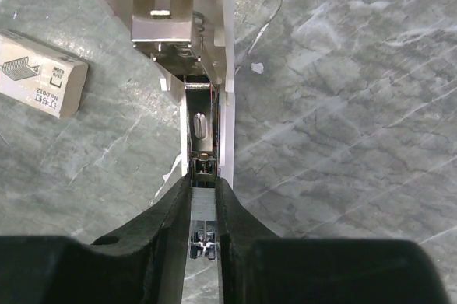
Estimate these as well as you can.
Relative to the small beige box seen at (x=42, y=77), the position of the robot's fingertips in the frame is lower.
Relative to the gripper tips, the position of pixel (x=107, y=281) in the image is lower.
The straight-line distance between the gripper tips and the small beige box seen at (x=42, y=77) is 0.106 m.
